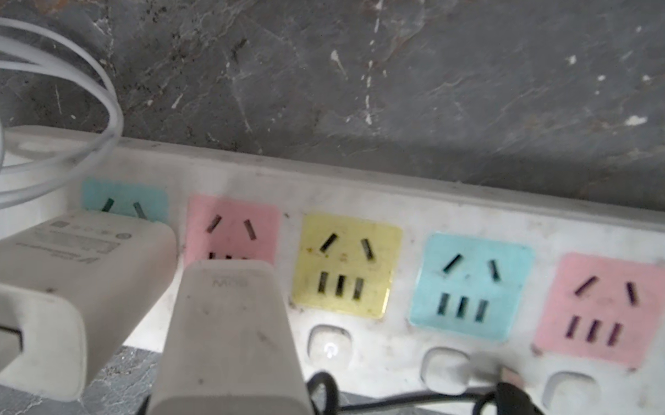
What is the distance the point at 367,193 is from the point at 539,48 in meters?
0.082

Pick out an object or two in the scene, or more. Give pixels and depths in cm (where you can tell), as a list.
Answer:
- white plug (229, 358)
- white power strip (471, 226): 13.9 cm

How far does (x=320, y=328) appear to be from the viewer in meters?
0.142

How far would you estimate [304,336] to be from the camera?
0.144 m

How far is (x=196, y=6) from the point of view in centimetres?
13.8

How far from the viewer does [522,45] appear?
0.157m

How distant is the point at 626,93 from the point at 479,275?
3.26 inches

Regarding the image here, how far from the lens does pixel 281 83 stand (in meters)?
0.149

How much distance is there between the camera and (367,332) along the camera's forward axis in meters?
0.145

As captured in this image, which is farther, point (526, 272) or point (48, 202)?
point (526, 272)

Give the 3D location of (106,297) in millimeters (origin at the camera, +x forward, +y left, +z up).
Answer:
(80, 55, -21)

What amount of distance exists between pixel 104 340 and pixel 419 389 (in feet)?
0.387

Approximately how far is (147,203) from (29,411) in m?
0.157

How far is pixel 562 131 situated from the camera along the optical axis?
166mm

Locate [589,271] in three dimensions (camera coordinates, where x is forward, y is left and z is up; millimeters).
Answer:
(147, -80, -19)

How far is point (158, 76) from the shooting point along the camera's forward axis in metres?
0.142

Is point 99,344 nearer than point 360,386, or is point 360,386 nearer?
point 99,344

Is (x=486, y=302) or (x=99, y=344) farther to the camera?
(x=486, y=302)
